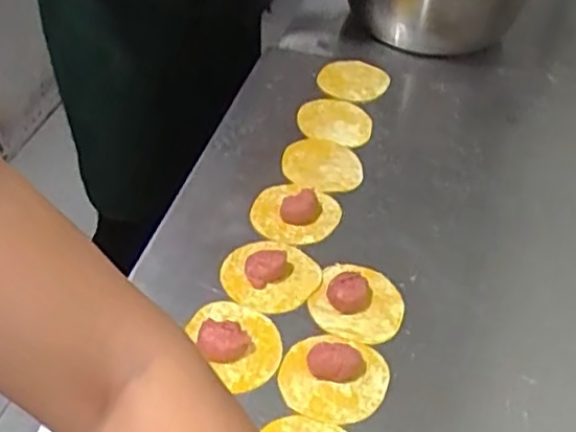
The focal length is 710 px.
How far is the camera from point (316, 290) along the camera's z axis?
2.055ft

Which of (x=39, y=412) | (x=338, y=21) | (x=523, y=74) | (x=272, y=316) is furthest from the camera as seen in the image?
(x=338, y=21)

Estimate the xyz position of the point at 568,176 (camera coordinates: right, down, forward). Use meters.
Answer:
(0.312, -0.044, 0.781)

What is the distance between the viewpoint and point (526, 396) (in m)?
0.562

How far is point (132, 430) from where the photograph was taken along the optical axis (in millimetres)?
282

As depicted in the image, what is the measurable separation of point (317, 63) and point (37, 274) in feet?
2.332

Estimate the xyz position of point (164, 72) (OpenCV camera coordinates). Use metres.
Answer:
(-0.176, -0.204, 1.009)

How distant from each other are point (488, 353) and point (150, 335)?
381 mm

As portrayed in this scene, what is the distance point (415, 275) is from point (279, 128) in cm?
26.0

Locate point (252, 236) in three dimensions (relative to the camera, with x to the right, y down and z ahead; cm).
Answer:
(-3.4, 2.0, 67.3)

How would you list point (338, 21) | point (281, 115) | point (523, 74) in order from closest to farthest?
point (281, 115) → point (523, 74) → point (338, 21)

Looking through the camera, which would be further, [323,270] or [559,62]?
[559,62]

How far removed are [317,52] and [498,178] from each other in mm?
324

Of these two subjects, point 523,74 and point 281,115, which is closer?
point 281,115

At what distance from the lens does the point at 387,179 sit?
75.6cm

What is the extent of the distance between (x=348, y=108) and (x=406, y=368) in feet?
1.169

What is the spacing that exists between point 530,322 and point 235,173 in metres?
0.336

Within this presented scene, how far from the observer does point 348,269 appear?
2.118 feet

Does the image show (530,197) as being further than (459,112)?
No

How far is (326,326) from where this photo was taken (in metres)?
0.602

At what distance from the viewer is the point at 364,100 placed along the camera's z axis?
84.1cm

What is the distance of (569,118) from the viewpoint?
2.825ft

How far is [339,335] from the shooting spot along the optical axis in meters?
0.596
